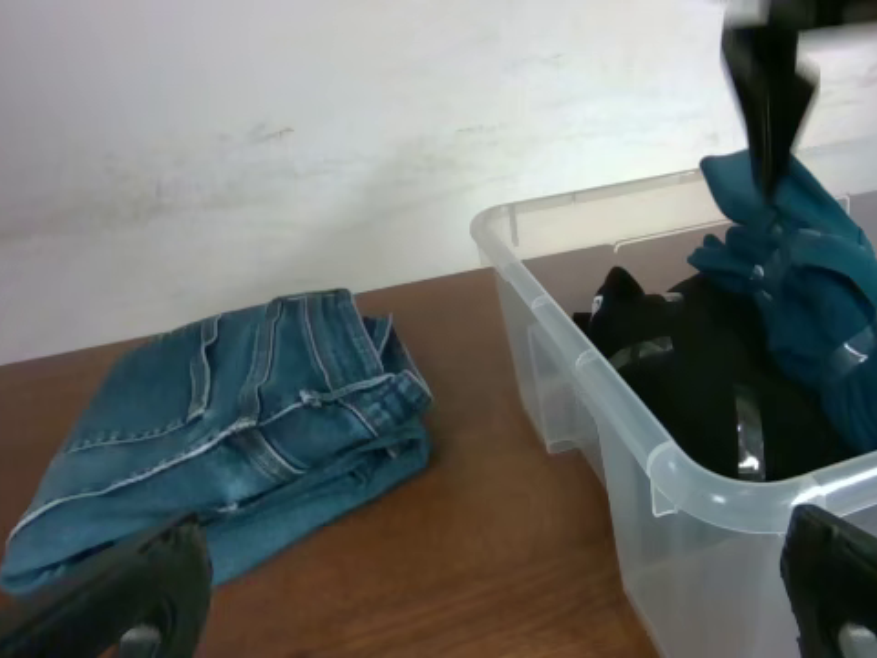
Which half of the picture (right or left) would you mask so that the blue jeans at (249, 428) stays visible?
Right
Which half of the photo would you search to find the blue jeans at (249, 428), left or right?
Left
